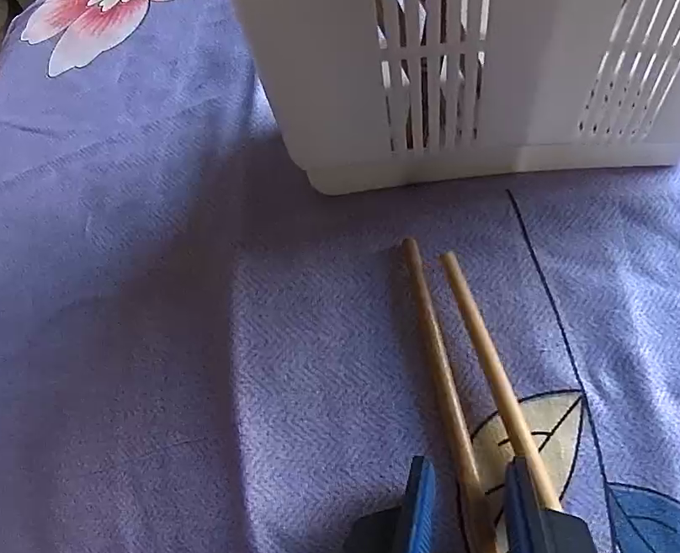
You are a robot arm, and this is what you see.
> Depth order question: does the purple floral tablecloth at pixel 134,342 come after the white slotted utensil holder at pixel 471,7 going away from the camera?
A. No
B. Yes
B
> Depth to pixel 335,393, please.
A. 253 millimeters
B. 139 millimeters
B
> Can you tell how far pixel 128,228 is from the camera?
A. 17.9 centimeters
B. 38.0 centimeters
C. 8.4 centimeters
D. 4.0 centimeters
A
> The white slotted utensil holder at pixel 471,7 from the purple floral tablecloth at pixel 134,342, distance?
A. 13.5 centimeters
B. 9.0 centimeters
A
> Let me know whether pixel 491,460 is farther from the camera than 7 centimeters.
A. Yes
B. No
A
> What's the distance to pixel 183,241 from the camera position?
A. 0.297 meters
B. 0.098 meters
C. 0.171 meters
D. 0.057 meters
C
